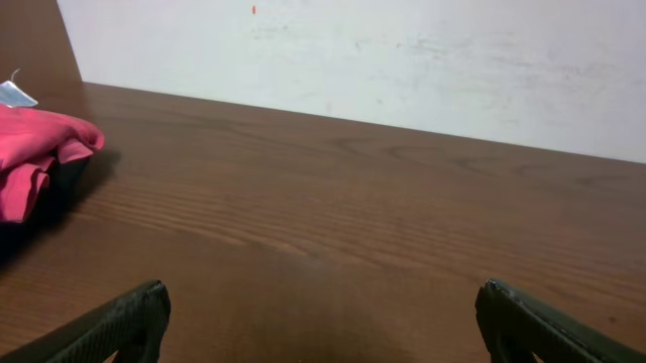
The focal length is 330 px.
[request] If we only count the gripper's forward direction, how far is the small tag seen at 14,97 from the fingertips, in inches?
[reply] 11.0 inches.
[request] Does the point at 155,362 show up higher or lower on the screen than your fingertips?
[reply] Lower.
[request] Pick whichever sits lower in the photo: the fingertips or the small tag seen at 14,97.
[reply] The fingertips.
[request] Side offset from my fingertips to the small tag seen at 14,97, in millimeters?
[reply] Left: 331 millimeters.
